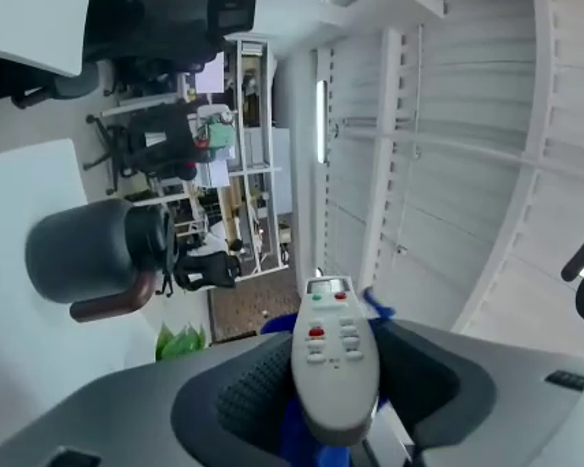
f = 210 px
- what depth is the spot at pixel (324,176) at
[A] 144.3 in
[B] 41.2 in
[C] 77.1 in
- A
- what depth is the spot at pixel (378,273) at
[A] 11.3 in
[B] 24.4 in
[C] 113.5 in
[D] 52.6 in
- C
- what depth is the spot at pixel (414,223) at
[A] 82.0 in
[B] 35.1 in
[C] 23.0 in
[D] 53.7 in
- A
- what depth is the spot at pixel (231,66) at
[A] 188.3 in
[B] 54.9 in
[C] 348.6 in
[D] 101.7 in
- D
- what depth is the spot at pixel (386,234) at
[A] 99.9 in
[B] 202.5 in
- A
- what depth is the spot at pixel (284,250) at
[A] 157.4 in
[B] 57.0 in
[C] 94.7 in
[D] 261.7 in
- A
